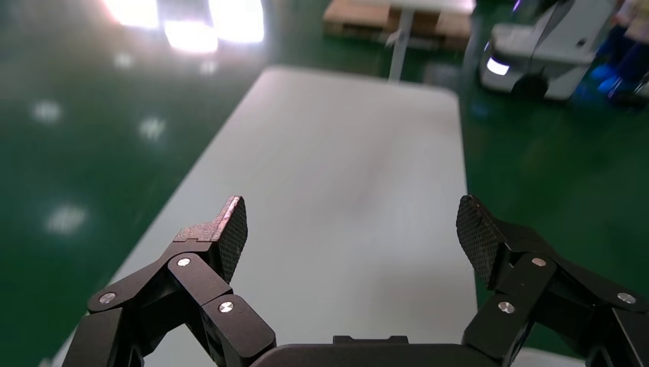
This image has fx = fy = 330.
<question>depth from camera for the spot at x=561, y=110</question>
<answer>2009 mm.</answer>
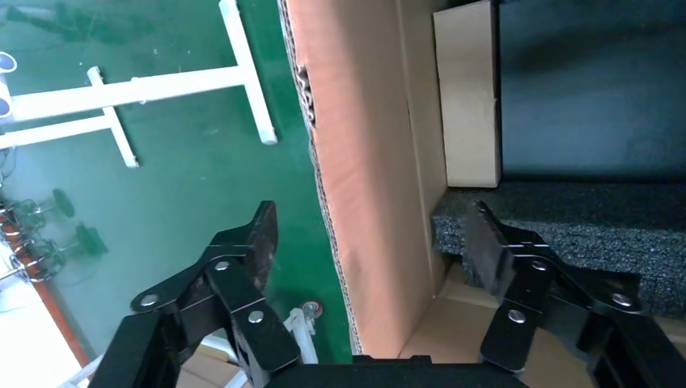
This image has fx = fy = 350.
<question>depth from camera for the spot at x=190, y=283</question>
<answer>106 mm.</answer>
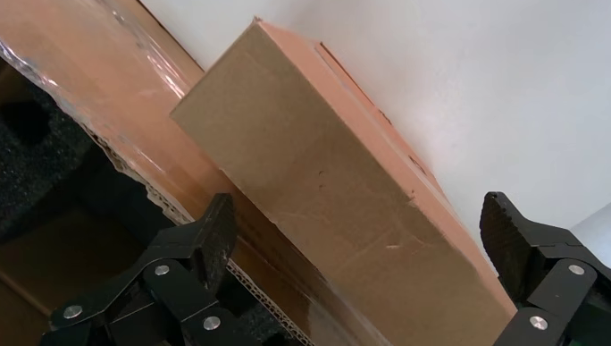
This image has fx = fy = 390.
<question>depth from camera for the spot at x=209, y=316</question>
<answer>90 mm.</answer>
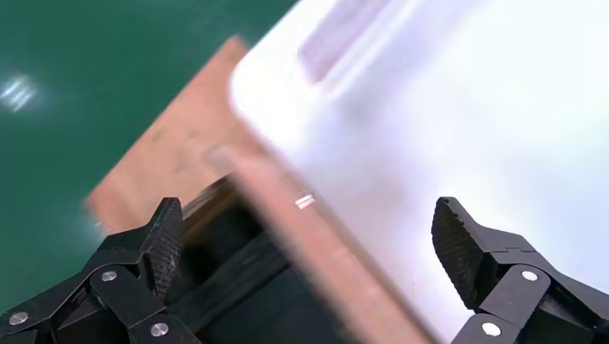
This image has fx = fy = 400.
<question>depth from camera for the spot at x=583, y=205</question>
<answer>386 mm.</answer>
